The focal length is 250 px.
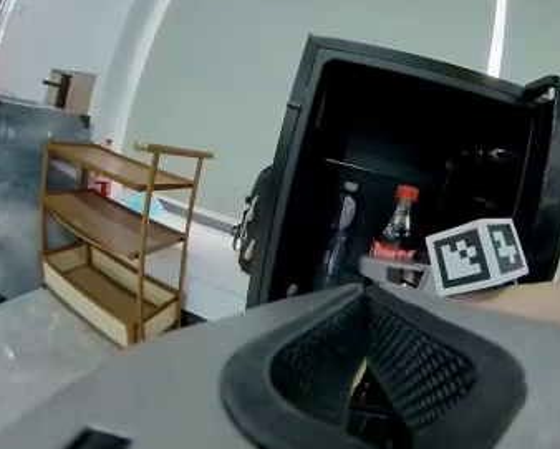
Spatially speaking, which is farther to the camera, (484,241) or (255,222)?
(255,222)

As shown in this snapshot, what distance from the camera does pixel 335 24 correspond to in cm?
87.3

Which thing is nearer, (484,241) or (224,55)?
(484,241)

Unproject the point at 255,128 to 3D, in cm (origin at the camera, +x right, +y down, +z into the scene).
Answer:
(-12.0, -41.7, 108.8)

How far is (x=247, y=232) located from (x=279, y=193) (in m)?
0.622

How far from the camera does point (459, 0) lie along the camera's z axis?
651 mm

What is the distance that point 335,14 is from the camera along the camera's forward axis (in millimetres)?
862

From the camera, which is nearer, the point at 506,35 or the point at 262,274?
the point at 262,274

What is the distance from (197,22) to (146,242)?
1077 millimetres

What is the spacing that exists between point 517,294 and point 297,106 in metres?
0.343

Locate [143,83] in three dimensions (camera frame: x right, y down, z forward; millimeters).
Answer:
(-788, -704, 1234)

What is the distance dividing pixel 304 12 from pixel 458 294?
1249 mm

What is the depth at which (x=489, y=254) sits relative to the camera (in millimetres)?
183

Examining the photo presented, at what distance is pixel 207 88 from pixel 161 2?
647 millimetres

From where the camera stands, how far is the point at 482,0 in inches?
23.90

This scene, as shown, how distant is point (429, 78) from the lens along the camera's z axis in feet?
0.825

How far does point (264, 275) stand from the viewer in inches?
15.56

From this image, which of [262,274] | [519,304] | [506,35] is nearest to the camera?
[519,304]

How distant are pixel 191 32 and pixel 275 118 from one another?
691mm

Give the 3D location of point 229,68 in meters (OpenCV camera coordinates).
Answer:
(-0.275, -0.705, 1.069)

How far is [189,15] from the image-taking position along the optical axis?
1.081 meters

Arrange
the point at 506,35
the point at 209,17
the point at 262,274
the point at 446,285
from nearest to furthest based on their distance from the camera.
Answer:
the point at 446,285, the point at 262,274, the point at 506,35, the point at 209,17

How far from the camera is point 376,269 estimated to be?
1.051 ft
